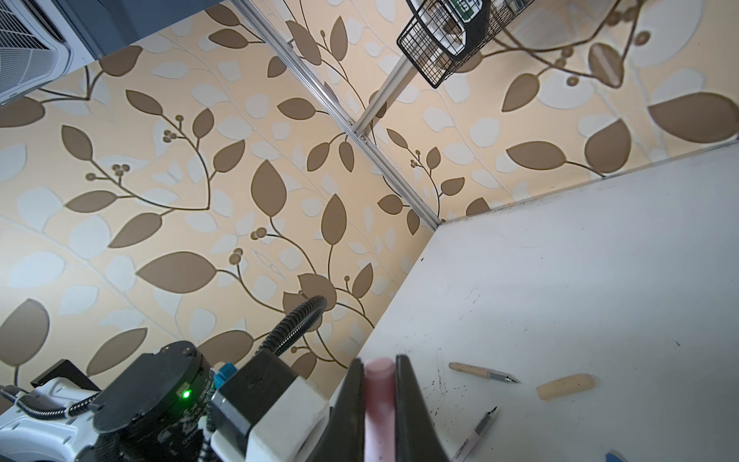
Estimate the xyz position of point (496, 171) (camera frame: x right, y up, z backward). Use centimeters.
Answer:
(29.9, 12.4, -65.7)

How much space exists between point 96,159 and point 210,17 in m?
0.478

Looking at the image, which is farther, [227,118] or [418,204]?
[418,204]

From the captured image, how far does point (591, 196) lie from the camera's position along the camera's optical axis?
47.6cm

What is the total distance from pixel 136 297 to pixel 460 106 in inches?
33.47

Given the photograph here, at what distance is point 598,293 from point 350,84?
737mm

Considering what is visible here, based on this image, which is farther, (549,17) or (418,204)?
(418,204)

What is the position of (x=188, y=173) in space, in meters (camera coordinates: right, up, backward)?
(-0.495, 0.124, -0.670)

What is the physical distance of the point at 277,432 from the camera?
0.357 ft

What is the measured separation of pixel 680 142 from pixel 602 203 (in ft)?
0.429

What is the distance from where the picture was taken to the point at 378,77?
0.685 m

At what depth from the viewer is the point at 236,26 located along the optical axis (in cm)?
78.0

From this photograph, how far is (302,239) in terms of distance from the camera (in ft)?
2.526

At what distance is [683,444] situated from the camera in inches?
8.40

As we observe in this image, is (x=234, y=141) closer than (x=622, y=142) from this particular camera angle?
No

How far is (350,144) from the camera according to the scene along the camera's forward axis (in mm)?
887

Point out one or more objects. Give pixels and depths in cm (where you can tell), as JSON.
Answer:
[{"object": "pink pen cap", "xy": [379, 394]}, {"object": "tan cap", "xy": [566, 385], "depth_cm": 29.5}, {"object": "whitish-pink pen", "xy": [476, 433], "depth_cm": 33.2}, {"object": "tan pen", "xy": [482, 372], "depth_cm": 38.5}]

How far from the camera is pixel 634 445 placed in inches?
9.16
